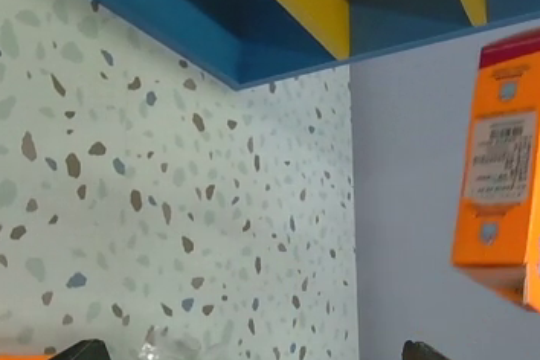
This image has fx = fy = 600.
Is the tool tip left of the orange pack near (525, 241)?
Yes
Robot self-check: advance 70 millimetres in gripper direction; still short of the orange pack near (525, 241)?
Yes
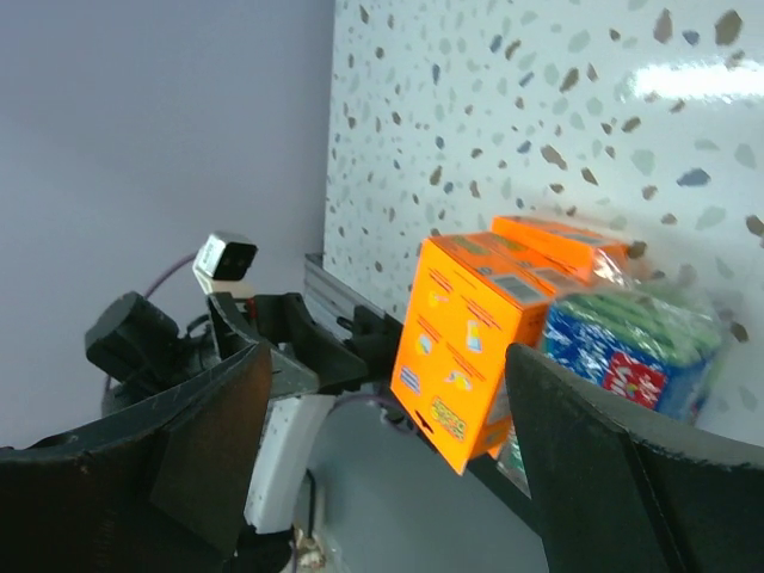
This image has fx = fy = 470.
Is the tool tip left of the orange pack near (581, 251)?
Yes
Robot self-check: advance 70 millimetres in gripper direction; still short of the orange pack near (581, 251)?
Yes
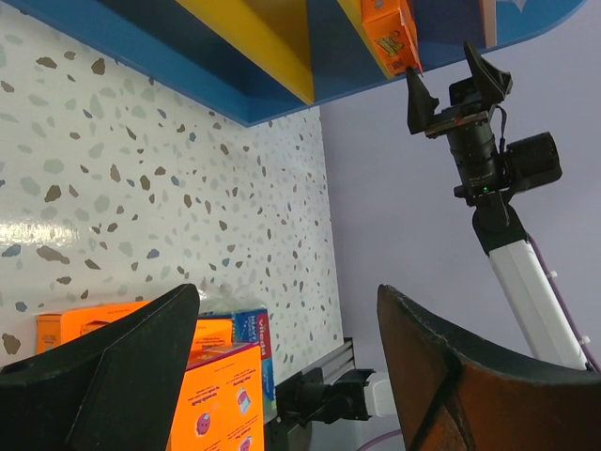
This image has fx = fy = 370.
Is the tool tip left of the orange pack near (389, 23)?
Yes
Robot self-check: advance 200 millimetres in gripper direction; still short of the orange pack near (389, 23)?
Yes
